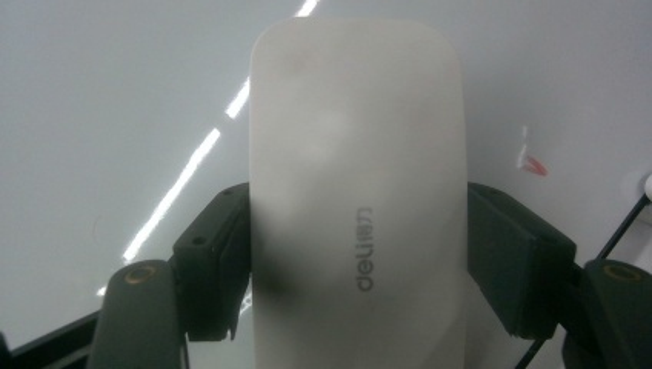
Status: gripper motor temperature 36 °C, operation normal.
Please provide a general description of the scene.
A pale object with rounded corners and a printed brand name is positioned between two dark gripper jaws. Behind it is a glossy, light-coloured surface with a bright, broken streak of reflected light on the left and a small reddish mark on the right.
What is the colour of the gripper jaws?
Black or dark grey
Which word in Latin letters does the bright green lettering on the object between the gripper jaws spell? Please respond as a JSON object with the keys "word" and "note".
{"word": "deli", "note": "The lettering is grey, not bright green."}
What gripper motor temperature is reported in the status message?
The reported gripper motor temperature is 36 °C.
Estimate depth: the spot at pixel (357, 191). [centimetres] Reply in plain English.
8.3 cm or so.
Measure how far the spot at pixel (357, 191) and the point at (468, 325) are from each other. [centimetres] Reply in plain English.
I'd say 8.1 cm.
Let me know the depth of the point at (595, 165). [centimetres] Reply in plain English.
It's about 12.9 cm away.
